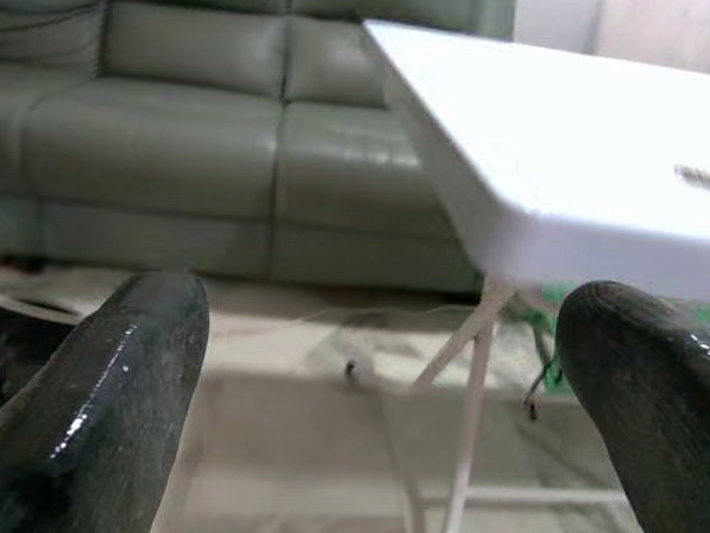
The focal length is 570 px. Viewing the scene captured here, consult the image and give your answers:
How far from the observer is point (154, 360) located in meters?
0.074

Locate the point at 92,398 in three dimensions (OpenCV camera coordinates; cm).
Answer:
(-2.9, 1.4, 6.2)

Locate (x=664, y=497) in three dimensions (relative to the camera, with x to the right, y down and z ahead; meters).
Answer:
(0.039, 0.029, 0.073)

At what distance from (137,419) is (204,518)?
92.2 cm

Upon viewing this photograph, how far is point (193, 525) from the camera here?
877mm

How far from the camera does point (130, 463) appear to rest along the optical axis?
0.068 metres

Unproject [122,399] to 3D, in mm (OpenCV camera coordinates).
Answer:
(-27, 15, 65)

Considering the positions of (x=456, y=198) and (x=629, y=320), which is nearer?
(x=629, y=320)

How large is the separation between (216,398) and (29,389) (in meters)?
1.068

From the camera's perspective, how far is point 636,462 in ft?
0.258

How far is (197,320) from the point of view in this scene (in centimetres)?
9.3

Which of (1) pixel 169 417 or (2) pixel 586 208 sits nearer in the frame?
(1) pixel 169 417

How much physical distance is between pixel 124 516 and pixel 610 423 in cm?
6.8

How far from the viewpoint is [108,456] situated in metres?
0.062

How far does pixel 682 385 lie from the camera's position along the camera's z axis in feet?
0.231

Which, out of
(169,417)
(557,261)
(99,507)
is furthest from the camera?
(557,261)

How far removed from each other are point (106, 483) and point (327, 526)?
928mm

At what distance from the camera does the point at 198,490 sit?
3.025ft

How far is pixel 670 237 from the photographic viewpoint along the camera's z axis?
1.049 feet

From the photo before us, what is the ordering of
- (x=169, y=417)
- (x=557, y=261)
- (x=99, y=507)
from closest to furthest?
(x=99, y=507) → (x=169, y=417) → (x=557, y=261)

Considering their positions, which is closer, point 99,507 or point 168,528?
point 99,507

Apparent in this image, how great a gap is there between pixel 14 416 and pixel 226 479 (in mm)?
963
